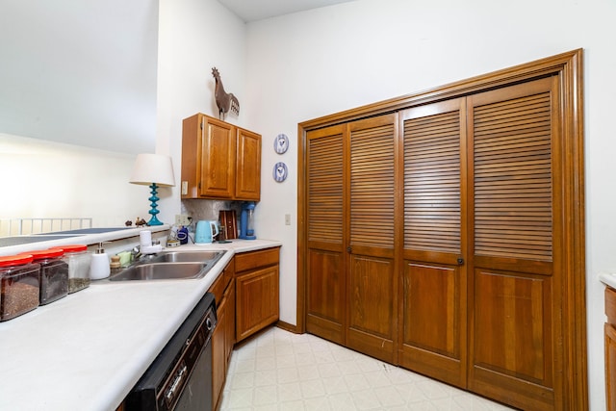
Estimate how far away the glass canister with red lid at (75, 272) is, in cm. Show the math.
Edges: (67, 245), (82, 289)
Actual size: about 20.5 cm
Size in pixels = sqrt((82 - 67)^2 + (289 - 245)^2) = 46 px
Focal length: about 240 px
Depth = focal length * actual size / size in pixels = 240 * 20.5 / 46 = 107.0 cm
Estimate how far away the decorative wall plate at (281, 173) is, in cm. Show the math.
Edges: (280, 161), (280, 183)
Actual size: about 22.2 cm
Size in pixels = 183 - 161 = 22 px
Depth = focal length * actual size / size in pixels = 240 * 22.2 / 22 = 242.2 cm
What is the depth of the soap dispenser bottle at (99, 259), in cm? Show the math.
Edges: (99, 242), (99, 280)
Actual size: about 18.1 cm
Size in pixels = 280 - 242 = 38 px
Depth = focal length * actual size / size in pixels = 240 * 18.1 / 38 = 114.3 cm
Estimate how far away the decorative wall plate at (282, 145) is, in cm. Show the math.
Edges: (281, 133), (281, 154)
Actual size: about 21.7 cm
Size in pixels = 154 - 133 = 21 px
Depth = focal length * actual size / size in pixels = 240 * 21.7 / 21 = 248.0 cm
